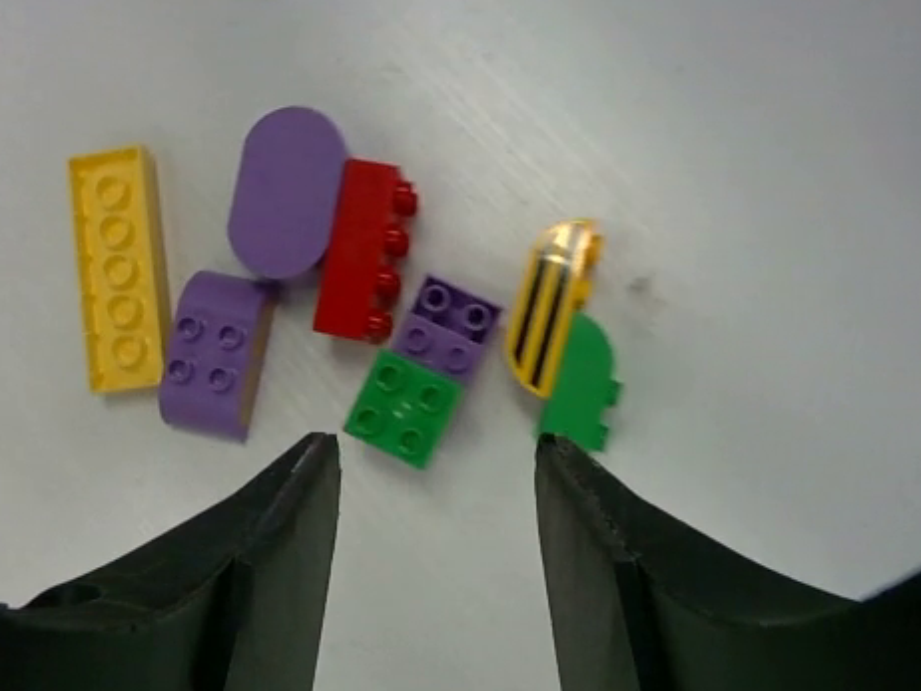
> If the yellow lego at (110, 184) and the green brick at (403, 409) exchange spots in this image, where does the green brick at (403, 409) sit relative to the yellow lego at (110, 184), right or left?
left
> If the purple brick at (222, 329) shifted slightly left in the frame, would the horizontal distance between the purple brick at (222, 329) and the green brick at (403, 409) shrink?
no
> If a divider were set up midway between the red lego at (375, 200) and the purple brick at (222, 329), which compartment would the purple brick at (222, 329) end up in, from the camera's view: right or left?
left
> Filling the blank in 'the yellow lego at (110, 184) is to the ___ of the red lego at (375, 200)', which word makes it false, left or right?
right
